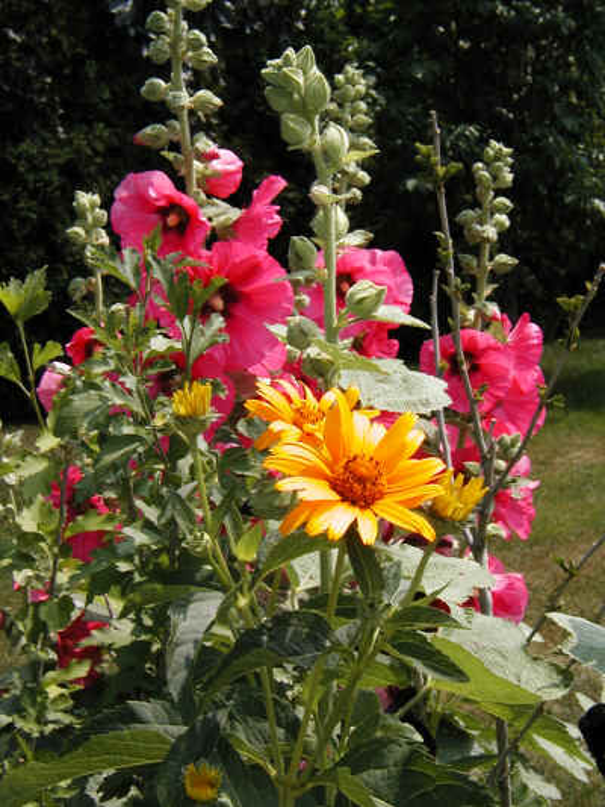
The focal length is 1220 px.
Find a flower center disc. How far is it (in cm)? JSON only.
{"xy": [360, 482], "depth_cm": 55.9}
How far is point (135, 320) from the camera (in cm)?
68.8
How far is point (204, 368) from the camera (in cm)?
73.1
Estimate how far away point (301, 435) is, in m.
0.579
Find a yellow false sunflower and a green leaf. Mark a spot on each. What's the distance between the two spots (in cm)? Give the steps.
Yellow false sunflower: pixel (357, 476), depth ≈ 56.0 cm
Green leaf: pixel (499, 663), depth ≈ 64.1 cm
Offset in the image plane ≈ 12.9 cm
Depth offset = 64.1 − 56.0 = 8.1 cm
Straight-line distance = √(offset in the image plane² + depth offset²) = √(12.9² + 8.1²) = 15.2 cm
